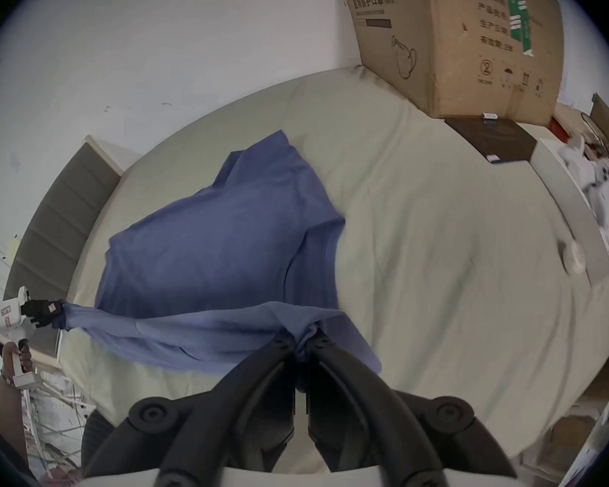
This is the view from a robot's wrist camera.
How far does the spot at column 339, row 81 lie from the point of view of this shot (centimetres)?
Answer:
58.0 centimetres.
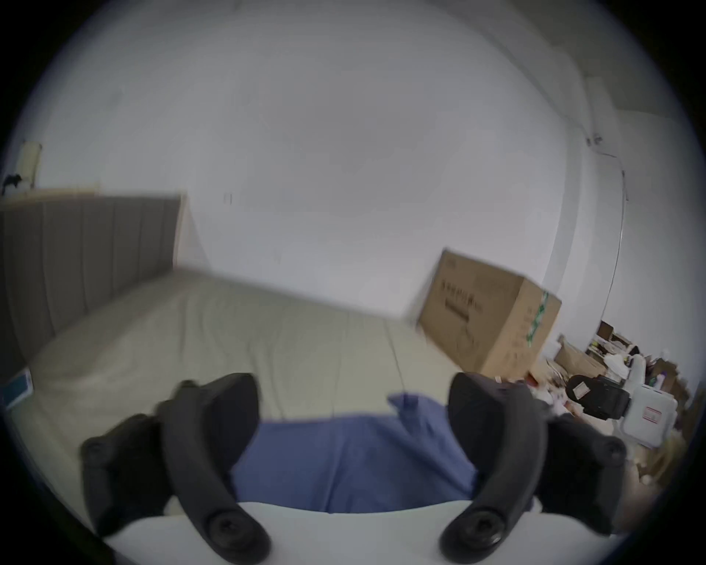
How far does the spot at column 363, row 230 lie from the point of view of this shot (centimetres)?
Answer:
109.3 centimetres.
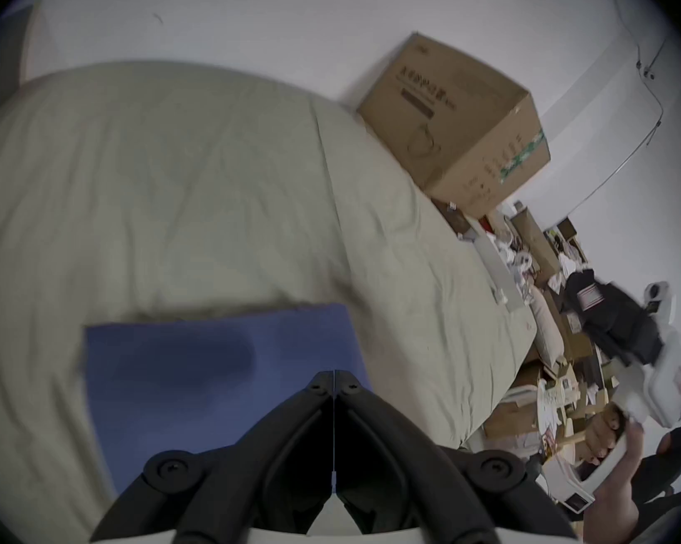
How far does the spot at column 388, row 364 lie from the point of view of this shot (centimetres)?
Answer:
27.3 centimetres.
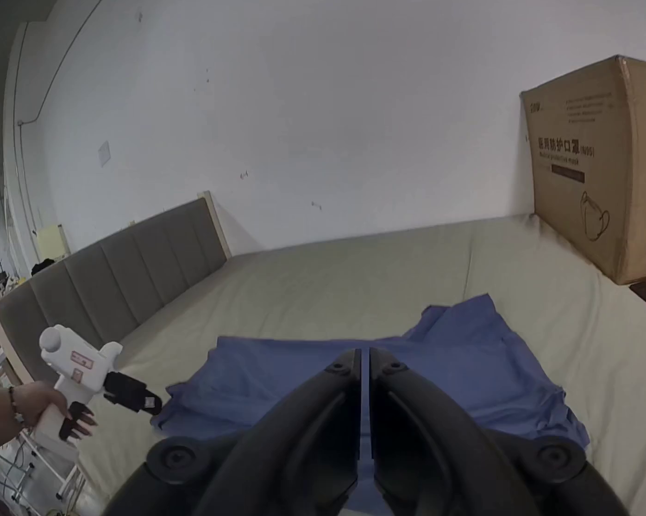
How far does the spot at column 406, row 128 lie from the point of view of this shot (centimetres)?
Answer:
89.5 centimetres.
